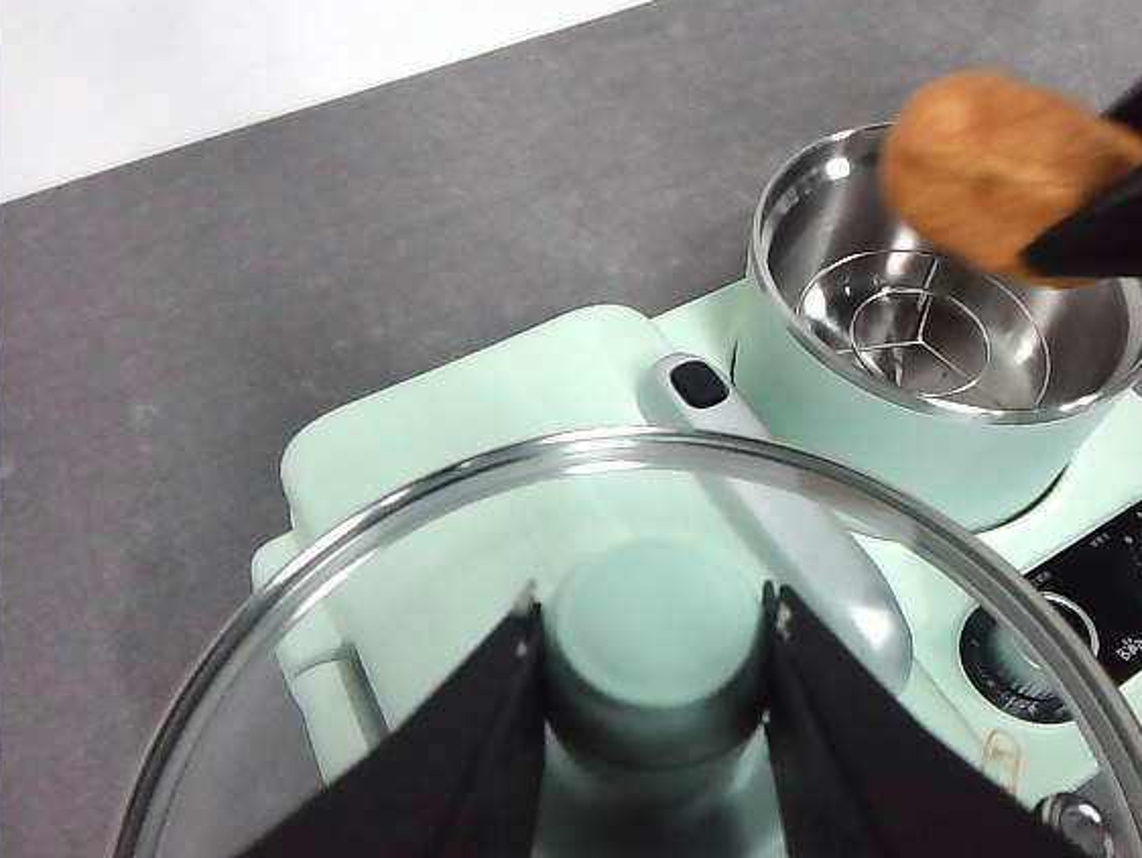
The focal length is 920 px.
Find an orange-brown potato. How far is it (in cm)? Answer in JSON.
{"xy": [990, 157], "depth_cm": 21.4}
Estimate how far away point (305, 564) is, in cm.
17.1
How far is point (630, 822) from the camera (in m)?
0.118
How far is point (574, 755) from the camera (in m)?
0.114
